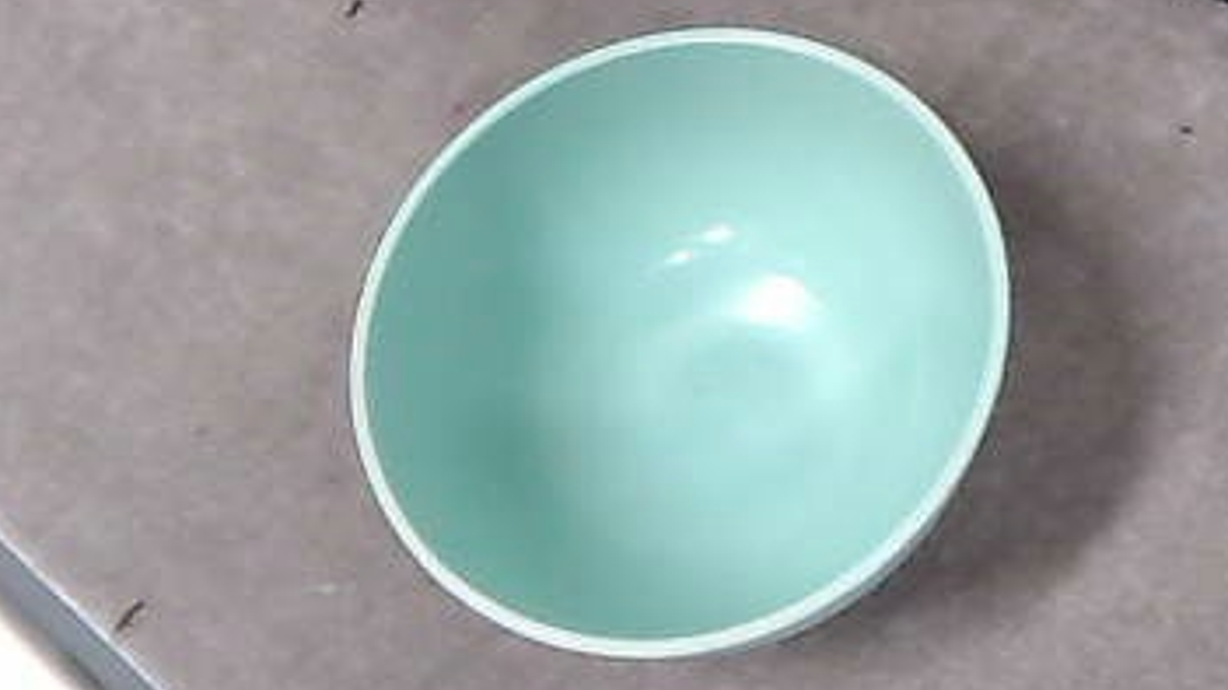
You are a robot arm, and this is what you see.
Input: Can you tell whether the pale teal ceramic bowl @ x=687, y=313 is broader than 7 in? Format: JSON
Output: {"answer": false}
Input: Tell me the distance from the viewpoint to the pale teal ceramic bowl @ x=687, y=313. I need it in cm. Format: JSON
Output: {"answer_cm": 33.6}
